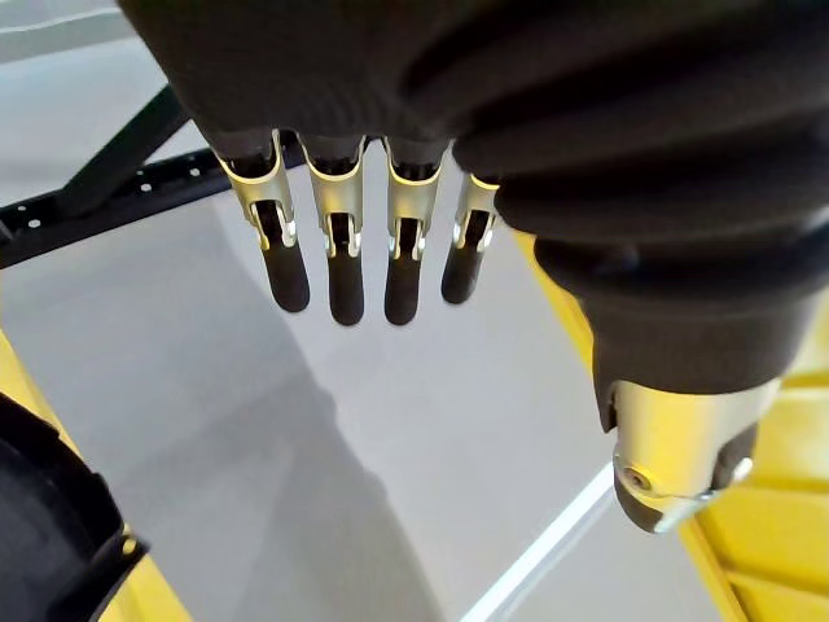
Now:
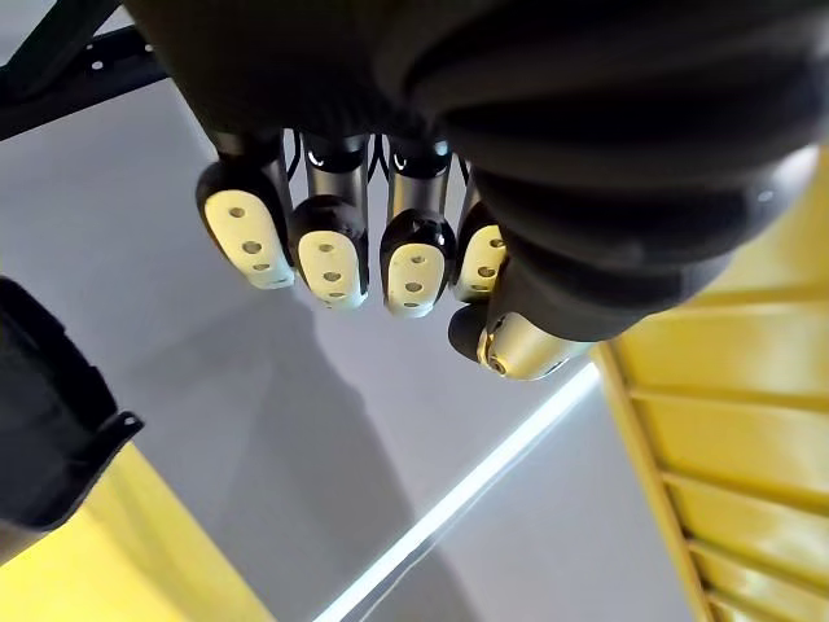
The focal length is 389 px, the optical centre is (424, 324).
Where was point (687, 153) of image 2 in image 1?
on the gripper
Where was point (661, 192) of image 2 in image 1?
on the gripper
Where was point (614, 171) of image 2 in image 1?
on the gripper
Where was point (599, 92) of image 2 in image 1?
on the gripper
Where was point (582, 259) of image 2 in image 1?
on the gripper
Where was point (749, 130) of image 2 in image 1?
on the gripper
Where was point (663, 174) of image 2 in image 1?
on the gripper
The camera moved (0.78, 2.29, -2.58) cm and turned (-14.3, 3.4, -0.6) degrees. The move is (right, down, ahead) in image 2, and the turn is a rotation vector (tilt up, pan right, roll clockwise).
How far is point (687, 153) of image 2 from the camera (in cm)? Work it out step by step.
In image 1: it moves with the camera, so can't triangulate
Depth: about 4.3 cm
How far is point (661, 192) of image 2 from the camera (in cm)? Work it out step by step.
In image 1: it moves with the camera, so can't triangulate
Depth: about 4.7 cm
